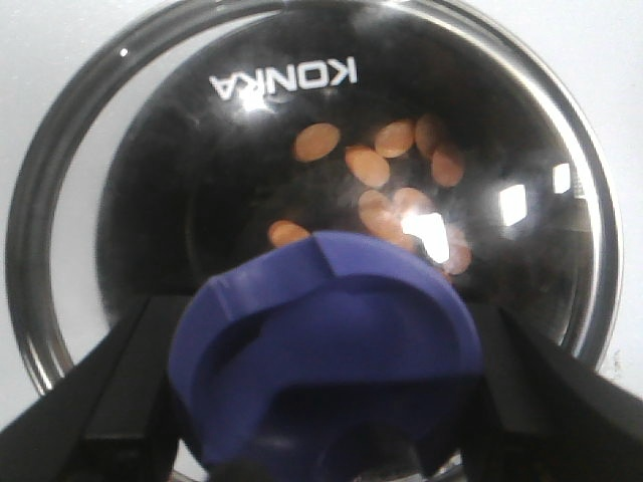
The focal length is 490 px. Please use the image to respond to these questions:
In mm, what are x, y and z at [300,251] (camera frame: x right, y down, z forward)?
(-3, 5, 79)

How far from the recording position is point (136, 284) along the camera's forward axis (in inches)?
9.79

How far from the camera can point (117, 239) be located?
9.73 inches

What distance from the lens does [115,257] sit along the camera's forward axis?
9.75 inches

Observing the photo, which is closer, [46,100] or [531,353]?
[531,353]

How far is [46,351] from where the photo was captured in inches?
6.82

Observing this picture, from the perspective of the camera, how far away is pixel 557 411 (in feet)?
0.258

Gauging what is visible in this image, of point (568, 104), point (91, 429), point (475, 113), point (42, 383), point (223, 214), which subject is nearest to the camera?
point (91, 429)

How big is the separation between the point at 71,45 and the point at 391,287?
0.806 ft

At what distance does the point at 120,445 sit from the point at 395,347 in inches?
1.74

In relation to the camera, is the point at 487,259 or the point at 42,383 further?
the point at 487,259

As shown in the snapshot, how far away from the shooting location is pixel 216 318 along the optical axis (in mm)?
78

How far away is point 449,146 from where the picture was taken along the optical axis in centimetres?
25.2

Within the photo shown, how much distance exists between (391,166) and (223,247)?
0.320ft

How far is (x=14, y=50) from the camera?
255 millimetres

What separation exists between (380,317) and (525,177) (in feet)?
0.566

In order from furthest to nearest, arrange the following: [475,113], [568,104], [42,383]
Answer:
[475,113] > [568,104] > [42,383]

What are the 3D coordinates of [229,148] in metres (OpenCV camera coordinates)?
(-0.047, -0.035, 0.247)

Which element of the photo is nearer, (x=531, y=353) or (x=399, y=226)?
(x=531, y=353)

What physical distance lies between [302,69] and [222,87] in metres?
0.039

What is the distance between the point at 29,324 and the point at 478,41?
8.05 inches

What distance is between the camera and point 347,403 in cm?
8.4

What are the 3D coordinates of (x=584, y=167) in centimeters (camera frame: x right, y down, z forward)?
(11.1, -2.2, 21.0)
